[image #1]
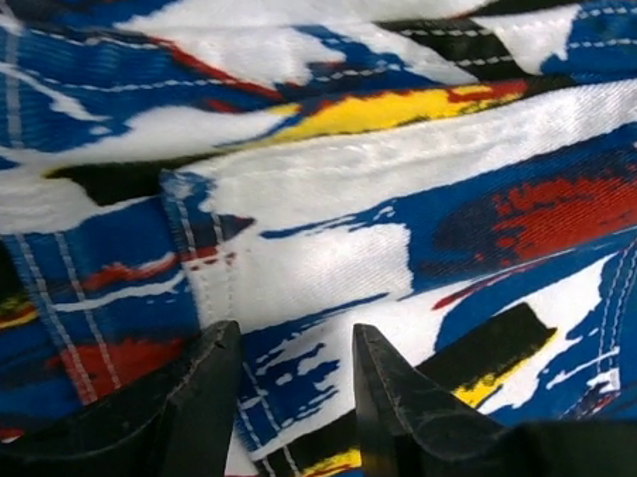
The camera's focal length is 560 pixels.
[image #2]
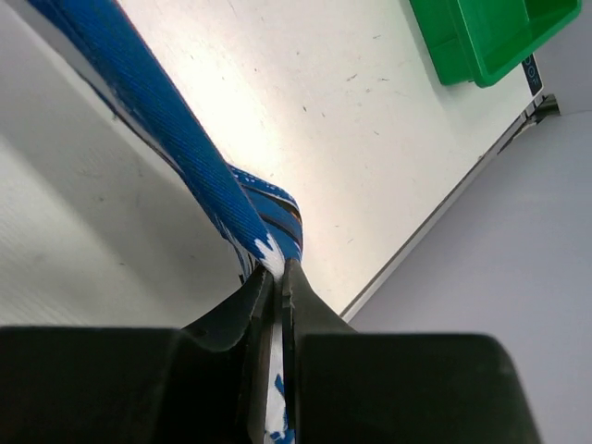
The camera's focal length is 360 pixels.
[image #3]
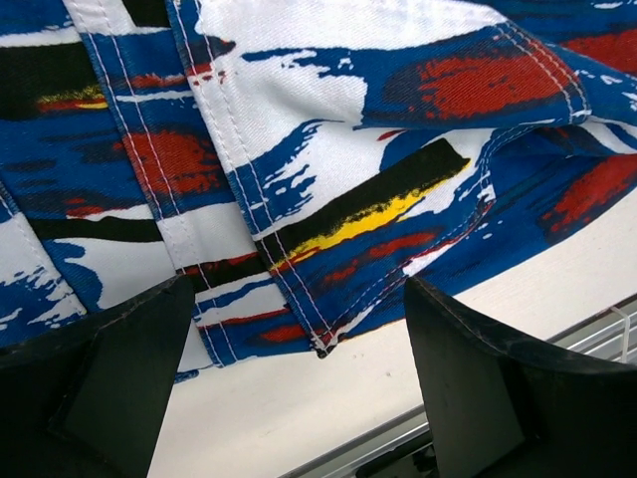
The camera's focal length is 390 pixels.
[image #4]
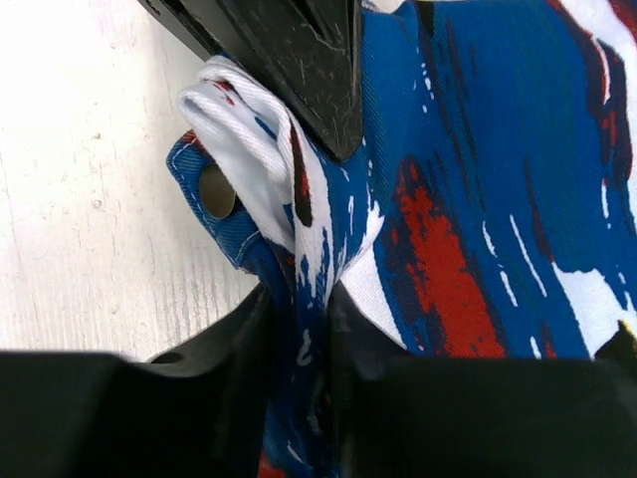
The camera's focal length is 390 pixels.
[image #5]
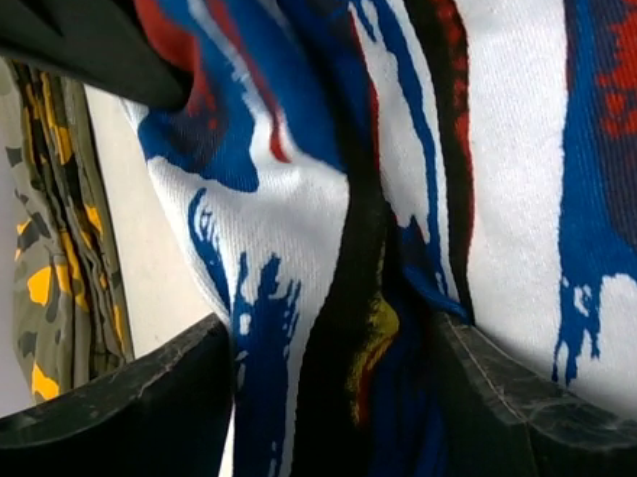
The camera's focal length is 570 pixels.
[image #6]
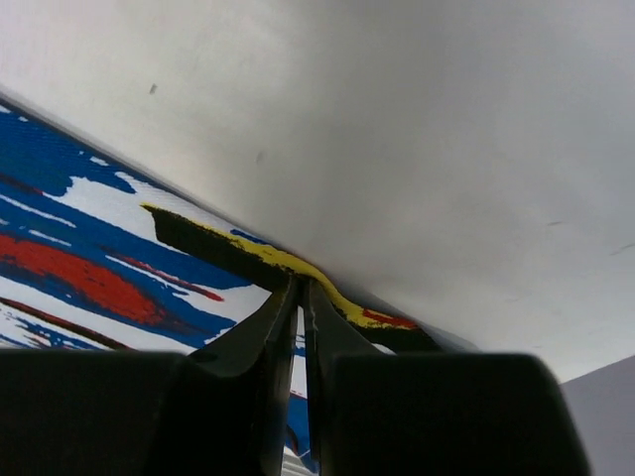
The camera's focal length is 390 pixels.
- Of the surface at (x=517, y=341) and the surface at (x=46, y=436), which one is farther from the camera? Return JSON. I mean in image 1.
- {"estimate": "surface at (x=517, y=341)"}
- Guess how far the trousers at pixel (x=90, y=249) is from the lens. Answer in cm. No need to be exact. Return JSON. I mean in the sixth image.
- {"estimate_cm": 15}
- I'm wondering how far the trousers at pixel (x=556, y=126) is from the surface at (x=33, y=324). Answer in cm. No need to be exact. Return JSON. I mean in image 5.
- {"estimate_cm": 53}
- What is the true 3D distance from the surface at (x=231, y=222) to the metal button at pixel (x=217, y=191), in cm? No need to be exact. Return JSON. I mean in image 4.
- {"estimate_cm": 1}
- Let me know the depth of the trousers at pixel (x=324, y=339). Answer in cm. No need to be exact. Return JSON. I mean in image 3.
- {"estimate_cm": 19}
